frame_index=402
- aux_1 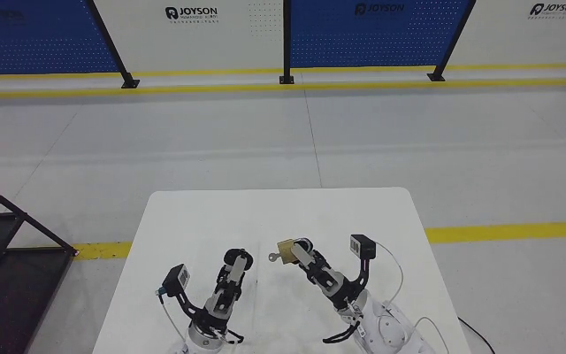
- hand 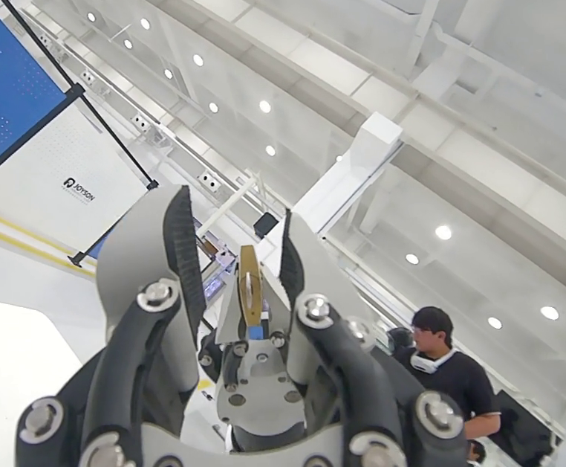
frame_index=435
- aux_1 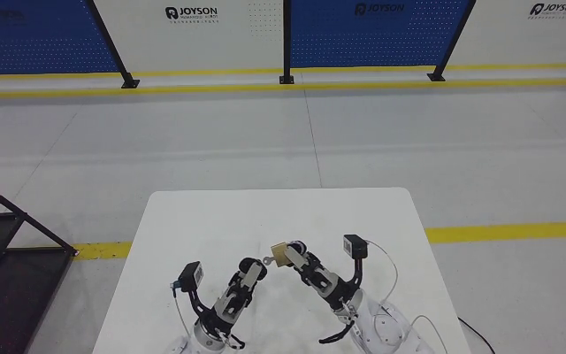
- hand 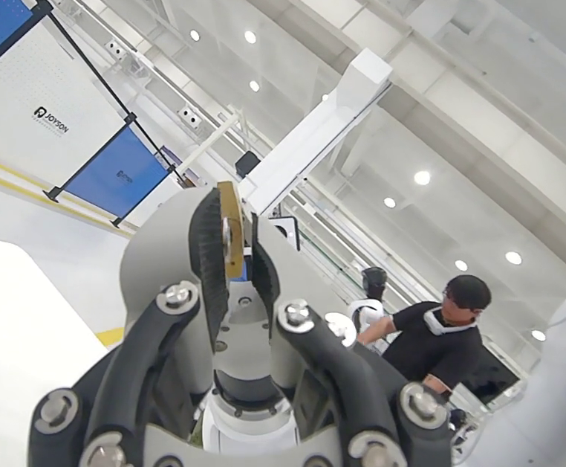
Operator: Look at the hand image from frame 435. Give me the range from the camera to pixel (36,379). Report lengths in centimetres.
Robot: 43 centimeters
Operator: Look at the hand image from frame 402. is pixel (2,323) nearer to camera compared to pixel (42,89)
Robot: Yes
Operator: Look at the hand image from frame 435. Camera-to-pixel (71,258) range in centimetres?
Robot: 246 centimeters
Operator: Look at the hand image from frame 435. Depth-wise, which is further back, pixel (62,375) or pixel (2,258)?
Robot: Pixel (2,258)
